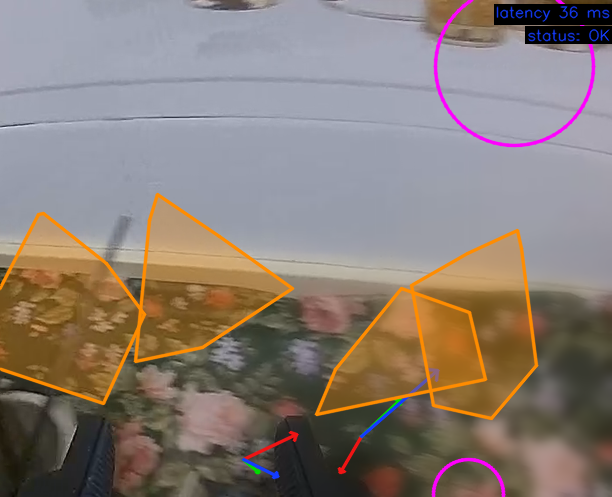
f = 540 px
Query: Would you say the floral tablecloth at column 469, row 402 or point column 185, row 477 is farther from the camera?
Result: the floral tablecloth at column 469, row 402
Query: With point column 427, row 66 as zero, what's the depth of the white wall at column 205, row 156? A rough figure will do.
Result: 6 cm
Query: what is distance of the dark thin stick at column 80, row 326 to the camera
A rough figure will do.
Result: 45 cm
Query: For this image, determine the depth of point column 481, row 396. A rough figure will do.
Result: 40 cm
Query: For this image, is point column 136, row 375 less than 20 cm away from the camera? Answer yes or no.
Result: no
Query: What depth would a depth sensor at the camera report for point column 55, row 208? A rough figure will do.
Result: 44 cm
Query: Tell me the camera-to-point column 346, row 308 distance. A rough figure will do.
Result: 45 cm
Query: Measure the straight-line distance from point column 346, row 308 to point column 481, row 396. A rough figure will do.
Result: 13 cm
